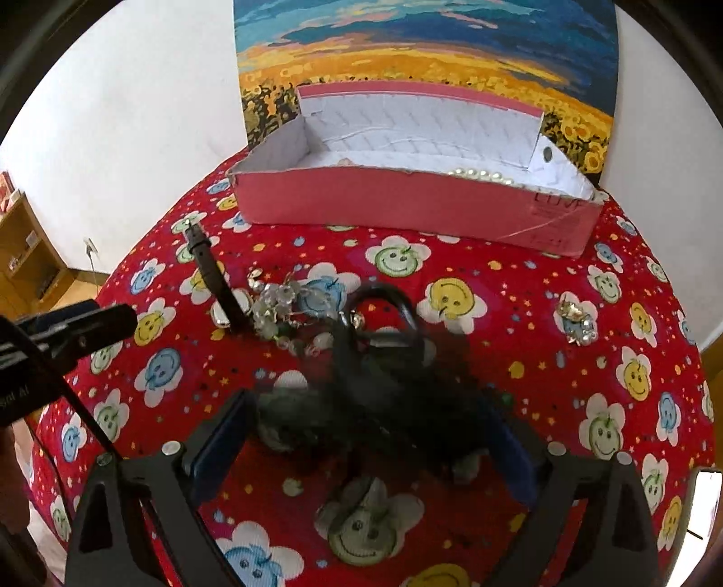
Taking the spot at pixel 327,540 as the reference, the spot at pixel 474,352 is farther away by 0.049 m.
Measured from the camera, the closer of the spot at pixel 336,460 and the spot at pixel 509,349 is the spot at pixel 336,460.
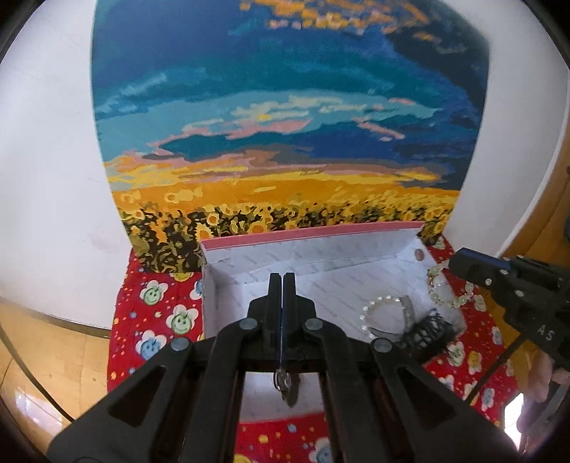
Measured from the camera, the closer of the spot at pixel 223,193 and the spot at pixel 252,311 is the spot at pixel 252,311.
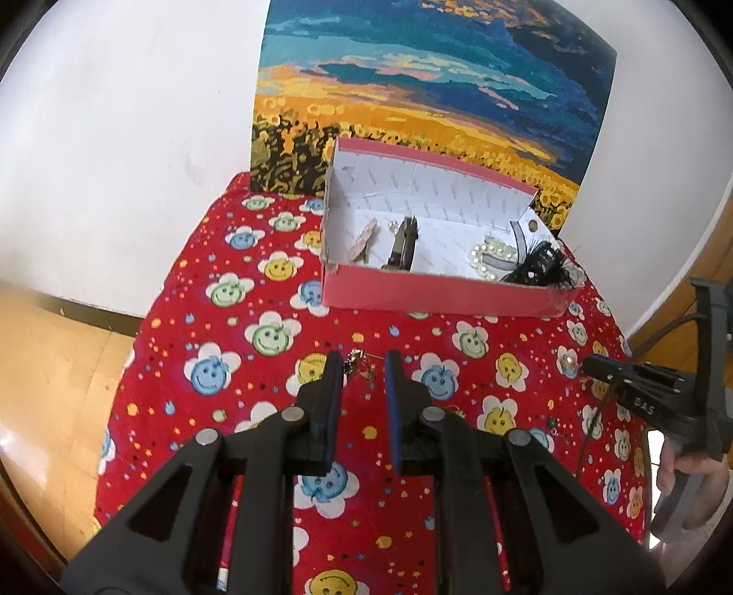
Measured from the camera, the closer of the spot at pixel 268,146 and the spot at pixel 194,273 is the spot at pixel 194,273.
